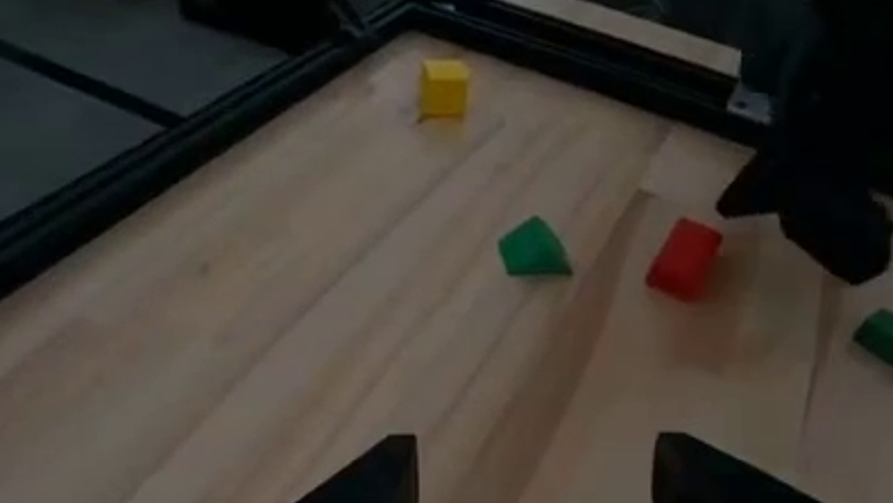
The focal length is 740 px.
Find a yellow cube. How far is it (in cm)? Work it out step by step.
Position in the image: (447, 73)
Endpoints: (444, 60), (444, 116)
Span in pixels = 116 - 60 = 56 px
True span ~ 4.1 cm
Depth = focal length * true span / span in pixels = 740 * 4.1 / 56 = 54.2 cm
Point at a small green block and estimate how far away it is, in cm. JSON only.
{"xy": [889, 336], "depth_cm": 42.3}
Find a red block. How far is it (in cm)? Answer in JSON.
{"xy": [678, 273], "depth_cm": 43.6}
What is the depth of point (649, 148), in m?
0.562
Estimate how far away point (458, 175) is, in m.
0.502
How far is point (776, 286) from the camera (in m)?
0.463
